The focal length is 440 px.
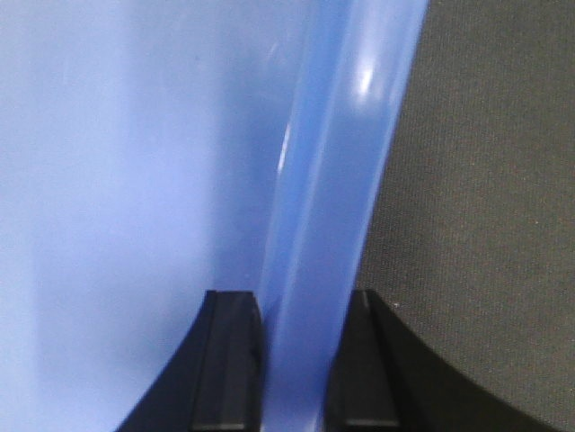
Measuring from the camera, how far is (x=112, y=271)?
0.14 metres

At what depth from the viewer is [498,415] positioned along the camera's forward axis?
0.207ft

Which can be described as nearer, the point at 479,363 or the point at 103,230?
the point at 103,230

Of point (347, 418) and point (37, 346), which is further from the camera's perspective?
point (37, 346)

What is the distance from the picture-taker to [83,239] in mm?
132

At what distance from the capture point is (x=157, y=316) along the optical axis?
0.14 m

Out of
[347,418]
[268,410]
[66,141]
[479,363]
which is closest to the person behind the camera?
[347,418]

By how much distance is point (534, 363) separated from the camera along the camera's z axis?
0.24 metres

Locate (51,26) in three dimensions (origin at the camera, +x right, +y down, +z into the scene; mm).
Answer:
(-63, -47, 120)

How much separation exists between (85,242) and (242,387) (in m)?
0.08

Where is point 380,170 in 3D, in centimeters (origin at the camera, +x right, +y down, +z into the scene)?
(1.9, -0.6, 9.0)

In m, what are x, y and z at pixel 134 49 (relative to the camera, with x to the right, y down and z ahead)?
(-0.042, -0.042, 0.124)

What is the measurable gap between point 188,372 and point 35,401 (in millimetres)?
92

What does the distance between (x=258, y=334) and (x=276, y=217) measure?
0.159 ft

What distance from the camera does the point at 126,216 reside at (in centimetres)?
13.2

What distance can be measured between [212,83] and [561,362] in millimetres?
241

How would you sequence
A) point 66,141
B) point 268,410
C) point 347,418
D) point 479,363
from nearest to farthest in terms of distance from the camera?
point 347,418, point 268,410, point 66,141, point 479,363

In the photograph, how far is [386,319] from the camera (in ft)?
0.31

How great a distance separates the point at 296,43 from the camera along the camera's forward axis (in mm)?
127

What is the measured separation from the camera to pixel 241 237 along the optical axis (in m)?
0.14

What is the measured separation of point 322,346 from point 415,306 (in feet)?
0.49

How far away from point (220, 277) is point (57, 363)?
0.183ft

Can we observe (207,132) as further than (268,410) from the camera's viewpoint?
Yes
